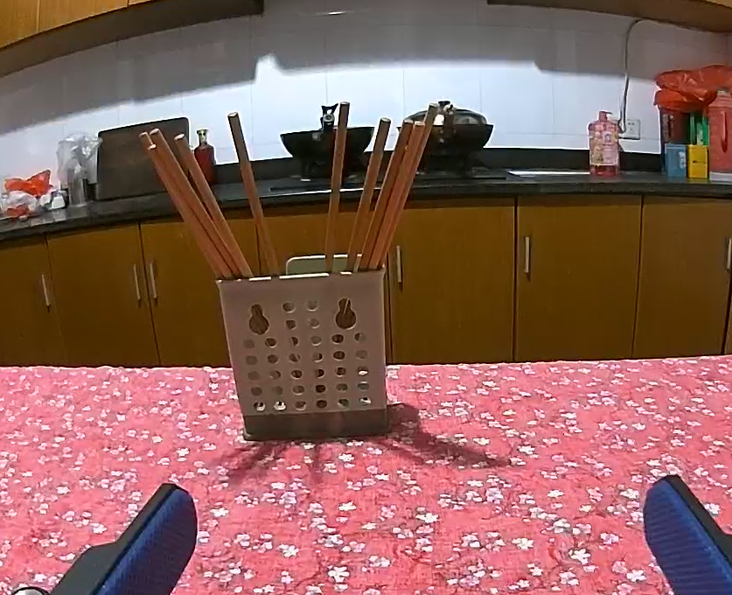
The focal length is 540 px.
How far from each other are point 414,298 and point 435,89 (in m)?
0.894

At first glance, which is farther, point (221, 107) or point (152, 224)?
point (221, 107)

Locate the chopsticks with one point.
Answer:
[375, 199]

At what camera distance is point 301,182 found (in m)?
1.715

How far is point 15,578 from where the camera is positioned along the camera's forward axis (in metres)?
0.265

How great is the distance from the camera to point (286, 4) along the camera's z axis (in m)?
1.899

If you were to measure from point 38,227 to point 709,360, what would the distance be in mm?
1844

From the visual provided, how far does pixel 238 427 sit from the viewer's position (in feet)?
1.551

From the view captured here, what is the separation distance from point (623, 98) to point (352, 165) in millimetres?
1165

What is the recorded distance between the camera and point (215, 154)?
2049mm

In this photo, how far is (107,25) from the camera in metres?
1.705

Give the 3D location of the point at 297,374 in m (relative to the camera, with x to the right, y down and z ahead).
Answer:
(-0.056, 0.063, 0.438)

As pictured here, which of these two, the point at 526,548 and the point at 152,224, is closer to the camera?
the point at 526,548

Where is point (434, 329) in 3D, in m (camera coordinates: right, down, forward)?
(0.205, 0.095, 1.616)

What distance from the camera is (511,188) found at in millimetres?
1500

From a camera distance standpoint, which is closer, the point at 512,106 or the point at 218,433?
the point at 218,433

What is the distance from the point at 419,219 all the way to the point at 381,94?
716 millimetres

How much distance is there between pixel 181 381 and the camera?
22.56 inches
